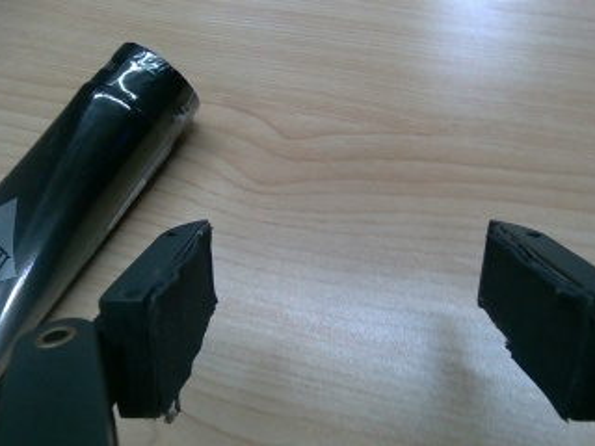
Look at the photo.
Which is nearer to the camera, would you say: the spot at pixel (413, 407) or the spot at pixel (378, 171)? The spot at pixel (413, 407)
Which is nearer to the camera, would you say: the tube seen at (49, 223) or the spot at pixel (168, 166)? The tube seen at (49, 223)
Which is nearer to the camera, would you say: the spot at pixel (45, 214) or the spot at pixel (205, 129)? The spot at pixel (45, 214)
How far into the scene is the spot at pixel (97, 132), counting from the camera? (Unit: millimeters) About 147 mm
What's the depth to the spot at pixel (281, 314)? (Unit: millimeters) About 138 mm
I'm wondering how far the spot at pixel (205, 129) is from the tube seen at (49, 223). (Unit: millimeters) About 76 mm
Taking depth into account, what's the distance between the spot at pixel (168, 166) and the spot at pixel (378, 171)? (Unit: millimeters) About 90 mm
